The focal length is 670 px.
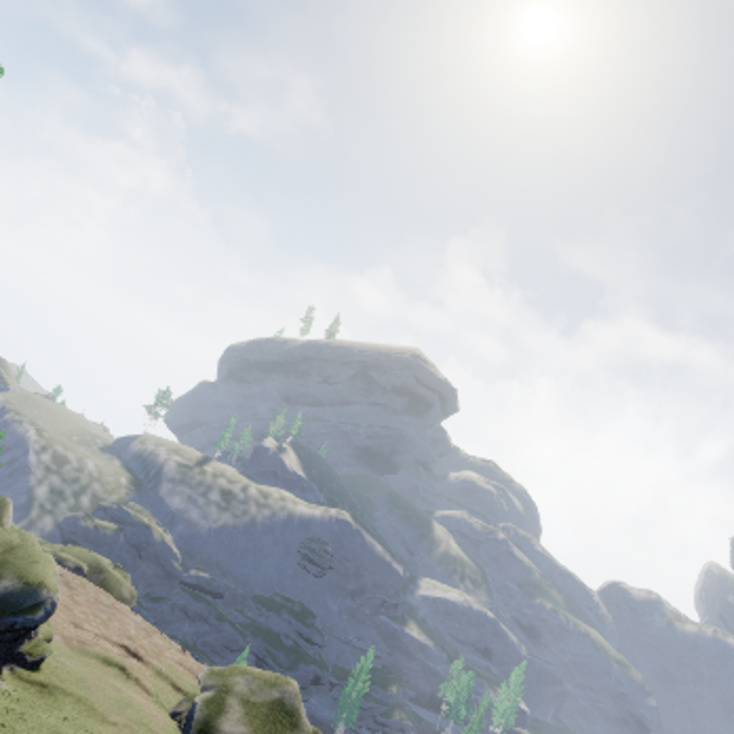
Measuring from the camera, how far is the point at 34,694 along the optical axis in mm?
39152

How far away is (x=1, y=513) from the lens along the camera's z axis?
172 ft

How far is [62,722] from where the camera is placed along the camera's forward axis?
3575cm

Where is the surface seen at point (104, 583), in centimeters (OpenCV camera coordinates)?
(-2779, 2189, 7399)

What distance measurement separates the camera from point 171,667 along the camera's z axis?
62489mm

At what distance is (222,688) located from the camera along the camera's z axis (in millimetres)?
45574

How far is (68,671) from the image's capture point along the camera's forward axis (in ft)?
146

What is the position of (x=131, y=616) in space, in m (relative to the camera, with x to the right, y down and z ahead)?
(-22.70, 23.15, 67.97)

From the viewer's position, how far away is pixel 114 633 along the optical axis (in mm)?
62198

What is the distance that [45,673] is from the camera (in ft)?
138

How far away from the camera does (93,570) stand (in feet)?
245

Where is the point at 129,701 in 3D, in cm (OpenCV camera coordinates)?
(-1457, 1981, 4391)
